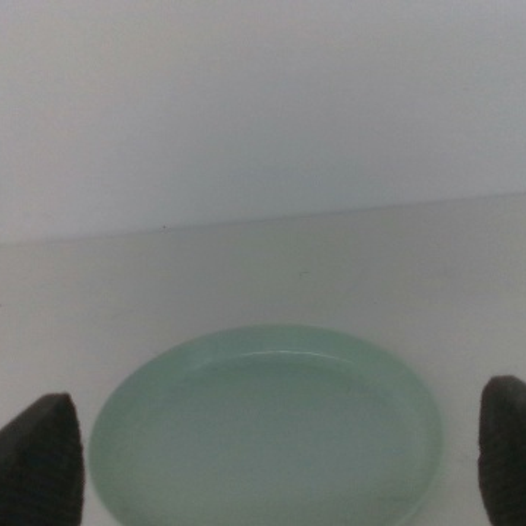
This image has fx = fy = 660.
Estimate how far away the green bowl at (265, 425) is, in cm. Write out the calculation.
Real size ≈ 18.5 cm
Edges: (95, 425), (440, 425)
Size in pixels = 440 − 95 = 345 px
Depth = focal length × real size ÷ size in pixels = 660 × 18.5 ÷ 345 = 35.4 cm
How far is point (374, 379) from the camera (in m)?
0.40
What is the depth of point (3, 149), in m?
0.61
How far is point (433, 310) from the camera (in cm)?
48.5
